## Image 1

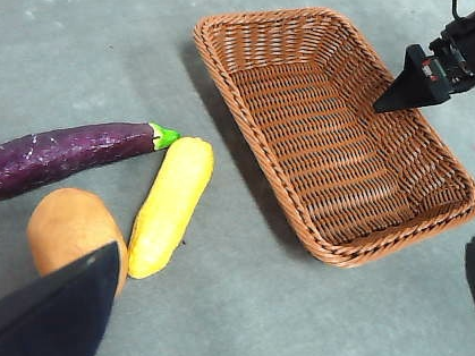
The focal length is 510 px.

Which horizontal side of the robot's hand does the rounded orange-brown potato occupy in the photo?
left
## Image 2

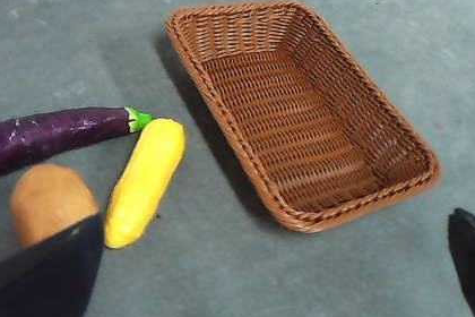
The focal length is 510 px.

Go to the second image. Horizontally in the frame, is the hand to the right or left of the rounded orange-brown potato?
right
